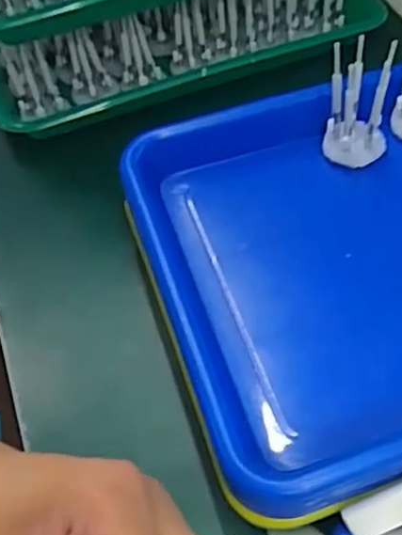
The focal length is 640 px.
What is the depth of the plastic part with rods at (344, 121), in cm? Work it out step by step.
Edge pixels: (363, 36), (346, 168)
Real size ≈ 8.1 cm
Size in pixels = sqrt((363 - 346)^2 + (168 - 36)^2) = 133 px
Depth = focal length * real size / size in pixels = 640 * 8.1 / 133 = 39.0 cm
